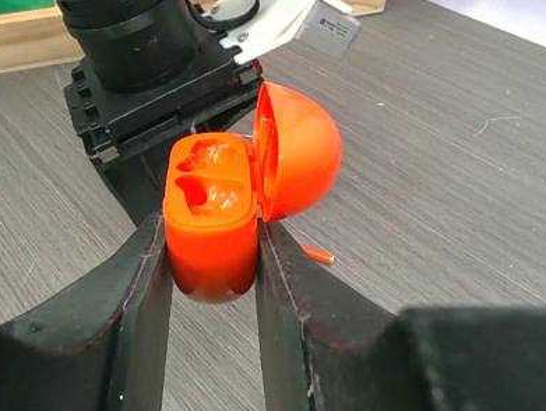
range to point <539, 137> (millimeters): 457
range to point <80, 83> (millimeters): 282
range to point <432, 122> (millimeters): 464
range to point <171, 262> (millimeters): 122
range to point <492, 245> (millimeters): 371
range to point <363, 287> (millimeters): 341
